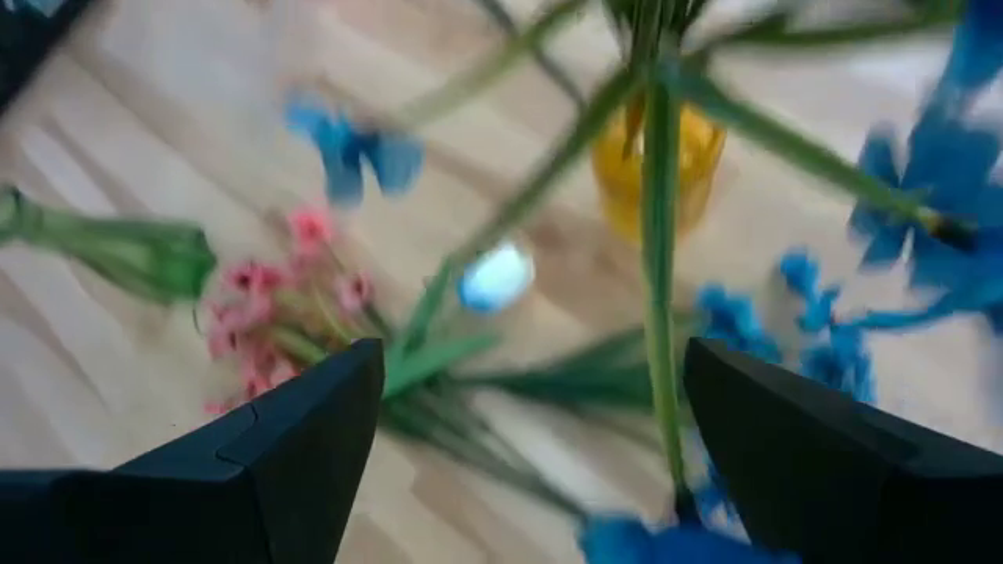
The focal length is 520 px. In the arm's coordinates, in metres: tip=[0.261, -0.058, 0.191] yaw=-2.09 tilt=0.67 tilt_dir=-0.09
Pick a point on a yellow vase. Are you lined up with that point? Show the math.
Yellow vase: pixel (615, 165)
Spot straight below the gripper: (634, 396)
Gap right in the image ≈ 0.002 m
Gap up in the image ≈ 0.107 m
Image right, in the arm's axes = (cos(yaw), sin(yaw)) = (cos(-2.09), sin(-2.09)) = (-0.496, -0.868)
Image up, in the arm's axes = (-sin(yaw), cos(yaw)) = (0.868, -0.496)
Move = gap right × image right + gap up × image up = 0.002 × (-0.496, -0.868) + 0.107 × (0.868, -0.496) = (0.092, -0.055) m
Goal = tip + move = (0.261, -0.058) + (0.092, -0.055) = (0.353, -0.113) m
Distance to move = √(0.092² + (-0.055)²) = 0.107 m
Lined up (within 0.02 m)? 0.107 ≥ 0.02, so no
